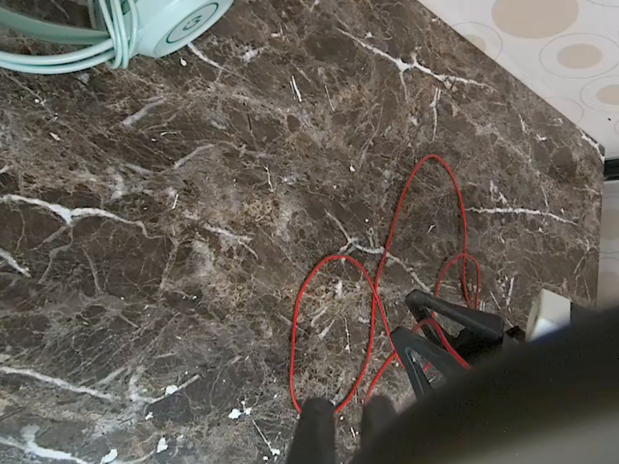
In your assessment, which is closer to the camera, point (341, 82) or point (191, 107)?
point (191, 107)

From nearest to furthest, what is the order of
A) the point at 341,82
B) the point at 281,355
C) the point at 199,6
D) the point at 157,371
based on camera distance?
the point at 199,6 < the point at 157,371 < the point at 281,355 < the point at 341,82

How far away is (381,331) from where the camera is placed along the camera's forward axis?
550mm

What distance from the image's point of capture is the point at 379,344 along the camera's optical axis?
0.548 metres

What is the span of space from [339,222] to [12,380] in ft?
0.990

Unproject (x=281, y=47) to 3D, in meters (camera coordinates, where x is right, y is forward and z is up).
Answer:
(-0.028, 0.482, 0.182)

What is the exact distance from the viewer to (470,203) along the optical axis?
0.632m

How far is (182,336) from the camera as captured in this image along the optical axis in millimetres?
435

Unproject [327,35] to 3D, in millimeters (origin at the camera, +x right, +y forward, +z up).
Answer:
(22, 512, 208)

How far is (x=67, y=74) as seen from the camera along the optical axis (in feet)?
1.256

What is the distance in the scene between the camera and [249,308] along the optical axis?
0.467 m

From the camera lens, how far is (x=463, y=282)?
24.39 inches

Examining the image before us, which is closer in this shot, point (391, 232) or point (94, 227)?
point (94, 227)

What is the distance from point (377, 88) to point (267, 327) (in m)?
0.280

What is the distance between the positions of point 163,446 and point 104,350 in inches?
3.56

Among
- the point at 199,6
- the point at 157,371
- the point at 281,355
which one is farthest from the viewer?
the point at 281,355

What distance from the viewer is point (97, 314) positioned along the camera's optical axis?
1.314ft

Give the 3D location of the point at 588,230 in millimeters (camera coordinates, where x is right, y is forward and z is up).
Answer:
(477, 787, 5)

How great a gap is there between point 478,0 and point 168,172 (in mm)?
438

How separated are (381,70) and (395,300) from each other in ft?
0.835

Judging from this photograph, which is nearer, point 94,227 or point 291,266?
point 94,227

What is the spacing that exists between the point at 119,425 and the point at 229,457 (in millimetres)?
101

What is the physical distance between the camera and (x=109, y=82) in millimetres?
398
